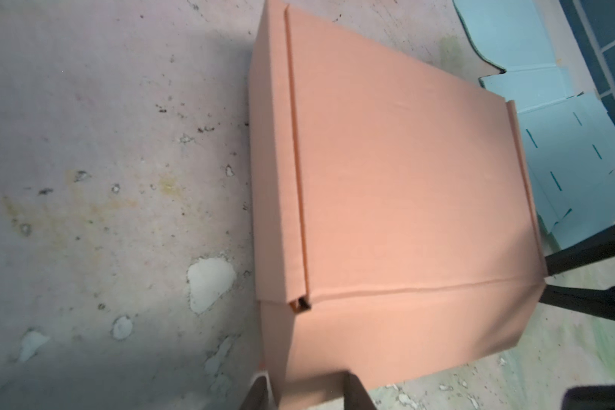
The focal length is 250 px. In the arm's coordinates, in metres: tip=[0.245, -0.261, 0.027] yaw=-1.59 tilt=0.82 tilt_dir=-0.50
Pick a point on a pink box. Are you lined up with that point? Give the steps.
Pink box: pixel (403, 179)
Going straight down, the gripper lands at: (301, 387)
Error right in the image ≈ 0.035 m
Error up in the image ≈ 0.074 m
Image right, in the arm's axes = (cos(yaw), sin(yaw)) = (cos(-1.59), sin(-1.59)) = (-0.019, -1.000)
Image up, in the arm's axes = (-sin(yaw), cos(yaw)) = (1.000, -0.019)
Move = error right × image right + error up × image up = 0.035 × (-0.019, -1.000) + 0.074 × (1.000, -0.019) = (0.073, -0.036) m
Target = tip + move = (0.245, -0.261) + (0.073, -0.036) = (0.318, -0.297) m
Length of the move = √(0.073² + (-0.036)²) = 0.081 m
Lined up (within 0.02 m)? 0.081 ≥ 0.02, so no
